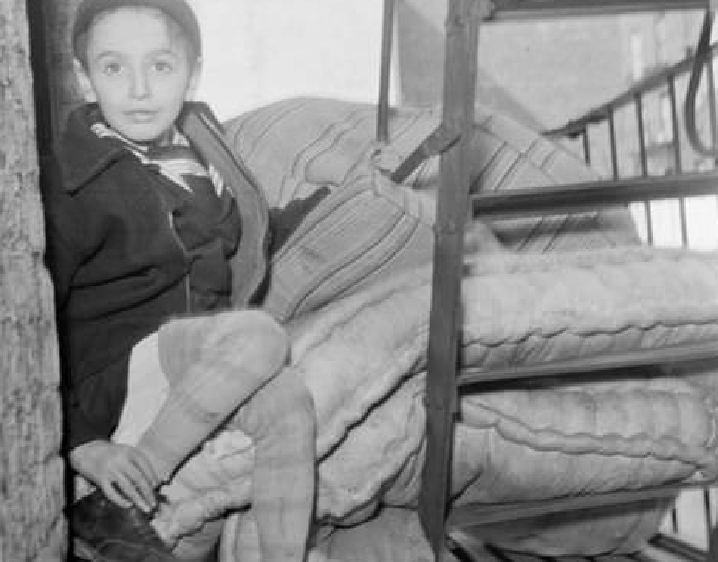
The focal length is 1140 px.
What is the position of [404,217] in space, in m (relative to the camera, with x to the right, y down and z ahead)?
(0.07, -0.10, 1.79)

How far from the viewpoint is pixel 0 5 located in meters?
1.15

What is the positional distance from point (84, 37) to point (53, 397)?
0.57 m

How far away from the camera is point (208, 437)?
4.60 ft

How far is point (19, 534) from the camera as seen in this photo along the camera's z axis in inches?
41.1

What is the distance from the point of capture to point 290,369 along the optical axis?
4.64 feet

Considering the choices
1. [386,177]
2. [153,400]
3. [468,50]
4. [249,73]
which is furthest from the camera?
[249,73]

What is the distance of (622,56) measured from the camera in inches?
260

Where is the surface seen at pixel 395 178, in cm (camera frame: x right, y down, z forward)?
(5, -15, 166)

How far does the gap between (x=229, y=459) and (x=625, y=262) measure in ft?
2.04

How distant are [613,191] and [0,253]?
0.68 m

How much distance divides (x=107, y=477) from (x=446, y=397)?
16.9 inches

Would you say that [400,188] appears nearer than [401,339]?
No

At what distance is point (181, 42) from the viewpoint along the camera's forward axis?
1.61 metres

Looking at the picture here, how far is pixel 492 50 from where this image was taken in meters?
6.43

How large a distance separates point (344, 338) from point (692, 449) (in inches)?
22.4

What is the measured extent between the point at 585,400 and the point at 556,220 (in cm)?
39

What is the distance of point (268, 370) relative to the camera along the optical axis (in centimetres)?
137

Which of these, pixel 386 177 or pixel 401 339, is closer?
pixel 401 339

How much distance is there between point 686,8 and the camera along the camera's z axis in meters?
1.32

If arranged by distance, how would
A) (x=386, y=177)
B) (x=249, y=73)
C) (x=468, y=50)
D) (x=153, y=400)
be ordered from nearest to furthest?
1. (x=468, y=50)
2. (x=153, y=400)
3. (x=386, y=177)
4. (x=249, y=73)

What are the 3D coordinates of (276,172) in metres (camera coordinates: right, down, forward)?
(-0.15, -0.20, 2.12)

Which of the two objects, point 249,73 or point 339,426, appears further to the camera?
point 249,73
